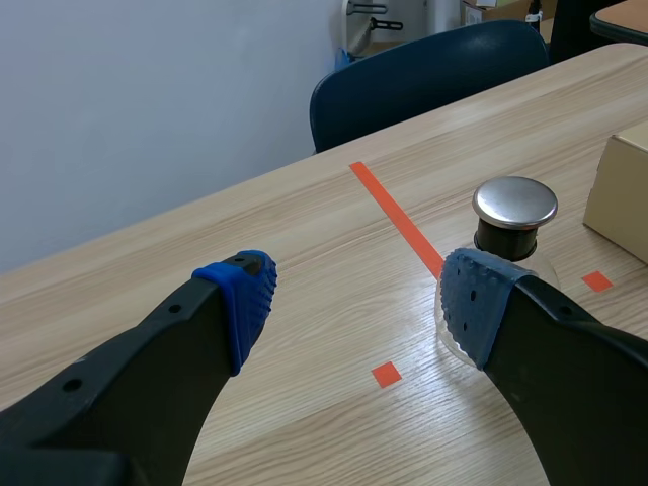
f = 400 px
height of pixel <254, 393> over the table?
About 0 mm

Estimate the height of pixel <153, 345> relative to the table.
About 267 mm

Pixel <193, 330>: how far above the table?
About 257 mm

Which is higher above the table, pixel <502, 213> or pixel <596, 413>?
Pixel <596, 413>

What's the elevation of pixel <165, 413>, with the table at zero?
About 251 mm

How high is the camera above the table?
About 328 mm

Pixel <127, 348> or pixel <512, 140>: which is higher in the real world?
Pixel <127, 348>

